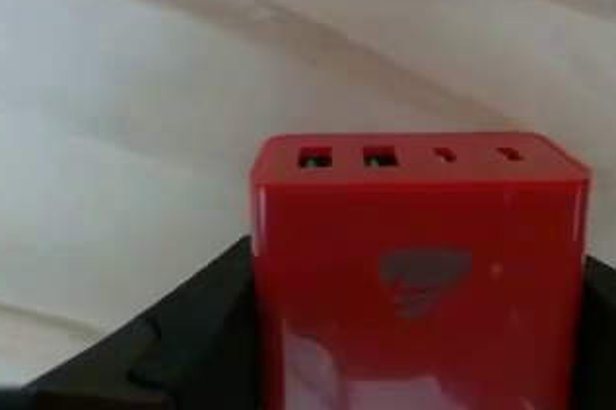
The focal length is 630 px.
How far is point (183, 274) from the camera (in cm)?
11.0
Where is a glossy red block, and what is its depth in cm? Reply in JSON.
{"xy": [420, 315], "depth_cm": 8.4}
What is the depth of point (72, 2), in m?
0.10
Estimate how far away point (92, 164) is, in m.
0.10
